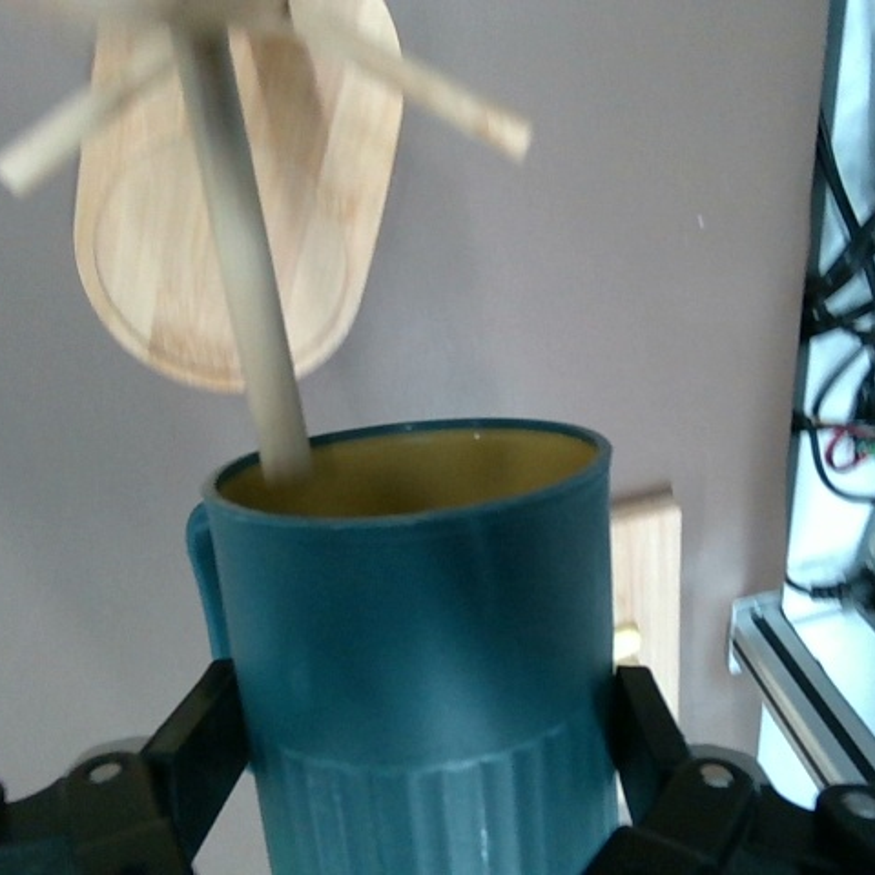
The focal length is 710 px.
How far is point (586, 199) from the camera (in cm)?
37.4
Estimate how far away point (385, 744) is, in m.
0.111
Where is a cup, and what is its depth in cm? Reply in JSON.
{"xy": [407, 602], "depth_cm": 10.6}
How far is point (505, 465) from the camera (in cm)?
17.5
